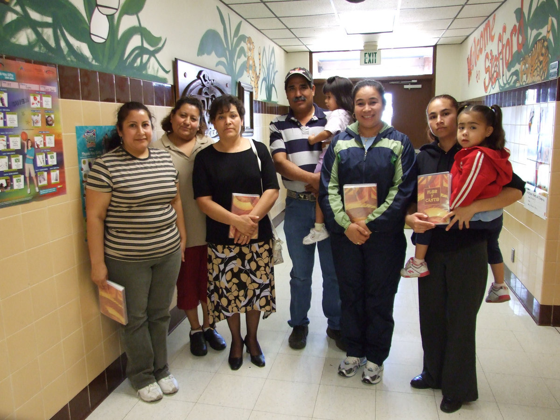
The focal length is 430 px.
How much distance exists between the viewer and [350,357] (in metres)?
2.27

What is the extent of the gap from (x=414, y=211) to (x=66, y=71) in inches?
65.8

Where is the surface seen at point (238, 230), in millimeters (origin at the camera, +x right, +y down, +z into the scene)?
(-207, 102, 2135)

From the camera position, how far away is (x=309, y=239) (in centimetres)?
233

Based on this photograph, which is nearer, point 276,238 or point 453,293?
point 453,293

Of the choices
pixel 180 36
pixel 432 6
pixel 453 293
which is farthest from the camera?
pixel 432 6

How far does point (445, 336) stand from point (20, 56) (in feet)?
6.97

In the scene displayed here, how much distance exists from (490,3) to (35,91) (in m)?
4.01

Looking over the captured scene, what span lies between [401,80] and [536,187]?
387 centimetres

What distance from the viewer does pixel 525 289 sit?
313 centimetres

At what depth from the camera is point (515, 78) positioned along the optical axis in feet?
11.3

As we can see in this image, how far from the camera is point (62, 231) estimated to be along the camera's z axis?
182cm

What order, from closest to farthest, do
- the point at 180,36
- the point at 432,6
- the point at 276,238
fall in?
the point at 276,238 → the point at 180,36 → the point at 432,6

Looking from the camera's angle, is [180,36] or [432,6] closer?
[180,36]

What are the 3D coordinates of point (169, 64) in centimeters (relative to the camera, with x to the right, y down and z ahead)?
(-72, -95, 280)

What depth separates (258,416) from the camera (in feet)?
6.48

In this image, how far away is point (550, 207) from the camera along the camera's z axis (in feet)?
9.02

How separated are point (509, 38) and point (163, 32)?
2.94 m

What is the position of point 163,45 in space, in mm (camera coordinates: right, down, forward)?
(-740, -1039, 2697)

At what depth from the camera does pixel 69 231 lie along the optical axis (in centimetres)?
186

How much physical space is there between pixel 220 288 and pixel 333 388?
2.56ft

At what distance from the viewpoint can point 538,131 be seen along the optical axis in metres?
2.94

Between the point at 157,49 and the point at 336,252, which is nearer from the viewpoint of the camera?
the point at 336,252
